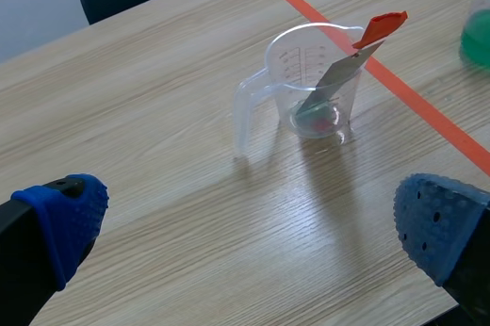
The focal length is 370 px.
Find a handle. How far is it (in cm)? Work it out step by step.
Pixel: (254, 89)
Endpoints: (234, 137), (265, 67)
Apparent size = √((265 - 234)² + (137 - 67)²) = 77 px
Real size ≈ 7.8 cm
Distance from the camera = focal length × real size / apparent size = 370 × 7.8 / 77 = 37.5 cm
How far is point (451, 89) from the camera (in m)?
0.395
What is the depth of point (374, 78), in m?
0.424
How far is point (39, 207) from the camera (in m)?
0.086
